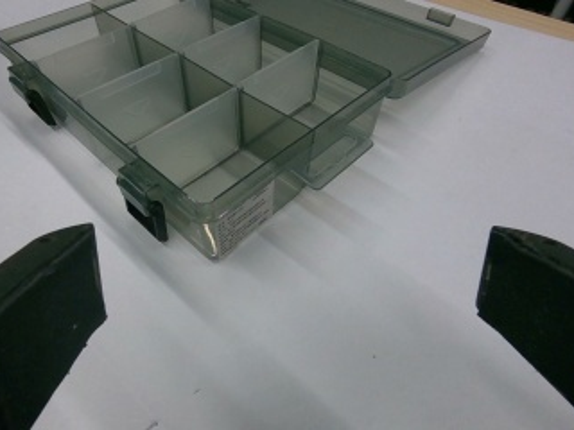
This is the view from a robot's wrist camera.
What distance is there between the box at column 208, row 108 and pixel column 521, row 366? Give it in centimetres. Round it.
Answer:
17 centimetres
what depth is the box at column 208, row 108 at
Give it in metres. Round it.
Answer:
Roughly 0.18 metres.
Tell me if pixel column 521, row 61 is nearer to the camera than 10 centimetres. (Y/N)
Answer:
N
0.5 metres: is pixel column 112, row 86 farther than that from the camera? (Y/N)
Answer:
N
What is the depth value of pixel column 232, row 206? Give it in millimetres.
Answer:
That's 150 millimetres.
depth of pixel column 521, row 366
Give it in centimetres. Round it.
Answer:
Close to 15 centimetres.
